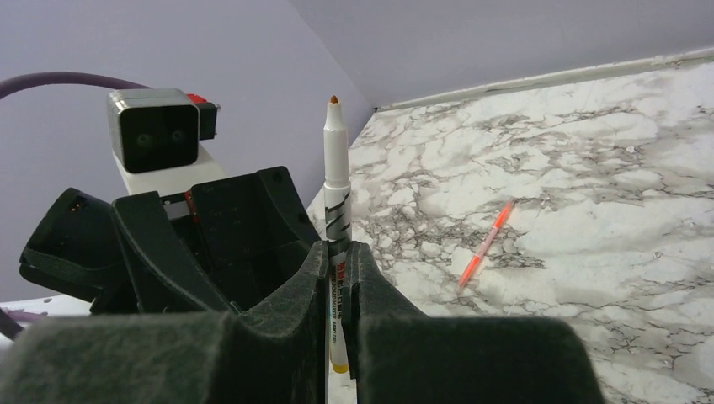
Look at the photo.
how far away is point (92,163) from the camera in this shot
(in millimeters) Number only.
619
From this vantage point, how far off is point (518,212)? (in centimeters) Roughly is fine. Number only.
49
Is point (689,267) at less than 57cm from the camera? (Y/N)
Y
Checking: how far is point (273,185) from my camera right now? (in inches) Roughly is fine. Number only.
9
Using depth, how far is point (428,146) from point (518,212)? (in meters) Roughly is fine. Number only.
0.26
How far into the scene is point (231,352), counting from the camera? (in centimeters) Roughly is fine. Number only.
3
